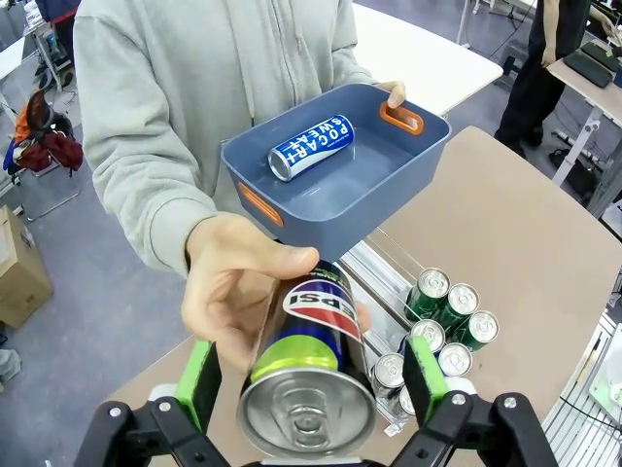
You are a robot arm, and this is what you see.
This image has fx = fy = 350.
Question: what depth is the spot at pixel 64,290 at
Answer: 162.6 centimetres.

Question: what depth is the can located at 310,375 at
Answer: 10.6 centimetres.

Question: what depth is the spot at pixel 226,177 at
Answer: 57.4 centimetres.

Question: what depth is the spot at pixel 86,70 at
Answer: 33.6 centimetres.

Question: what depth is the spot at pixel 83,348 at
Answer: 144.3 centimetres.

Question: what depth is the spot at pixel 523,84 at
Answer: 155.5 centimetres.

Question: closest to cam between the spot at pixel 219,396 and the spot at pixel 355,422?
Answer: The spot at pixel 355,422.

